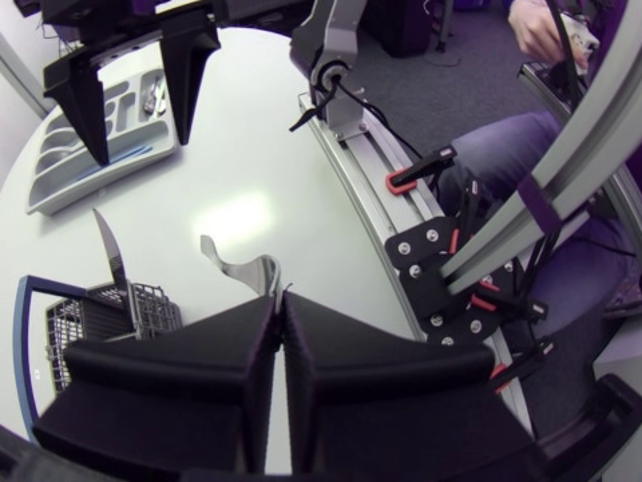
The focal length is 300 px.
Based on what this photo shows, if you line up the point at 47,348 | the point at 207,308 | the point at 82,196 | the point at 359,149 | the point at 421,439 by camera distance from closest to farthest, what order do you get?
the point at 421,439 < the point at 47,348 < the point at 207,308 < the point at 359,149 < the point at 82,196

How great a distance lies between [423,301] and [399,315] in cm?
6.7

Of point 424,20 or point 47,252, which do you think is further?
point 424,20

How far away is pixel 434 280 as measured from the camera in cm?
28.3

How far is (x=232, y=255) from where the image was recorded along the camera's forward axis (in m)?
0.397

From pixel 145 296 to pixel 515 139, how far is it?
73.9 cm

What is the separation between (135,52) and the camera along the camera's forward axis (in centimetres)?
62.7

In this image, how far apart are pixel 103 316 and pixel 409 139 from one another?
4.465 ft

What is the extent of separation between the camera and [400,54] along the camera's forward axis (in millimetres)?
1520

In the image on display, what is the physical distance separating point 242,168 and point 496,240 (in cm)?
37.7

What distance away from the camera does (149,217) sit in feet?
1.390

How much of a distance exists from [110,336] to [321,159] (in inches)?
15.02

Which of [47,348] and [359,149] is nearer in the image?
[47,348]

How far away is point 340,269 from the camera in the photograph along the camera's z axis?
0.385 m

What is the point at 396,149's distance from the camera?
17.36 inches

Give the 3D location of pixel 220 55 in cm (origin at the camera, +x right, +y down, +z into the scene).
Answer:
(-21.9, -42.2, 56.9)

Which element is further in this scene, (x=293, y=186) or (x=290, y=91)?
(x=290, y=91)

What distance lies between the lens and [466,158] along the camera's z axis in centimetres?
61.0

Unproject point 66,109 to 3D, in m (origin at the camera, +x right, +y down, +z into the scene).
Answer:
(-0.184, -0.095, 0.147)

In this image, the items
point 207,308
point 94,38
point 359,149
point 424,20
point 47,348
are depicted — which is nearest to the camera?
point 94,38

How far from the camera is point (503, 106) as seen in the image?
1.395 metres

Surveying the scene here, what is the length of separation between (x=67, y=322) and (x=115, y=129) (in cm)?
38.1

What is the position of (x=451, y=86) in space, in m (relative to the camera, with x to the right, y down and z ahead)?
(0.774, -0.849, 1.454)
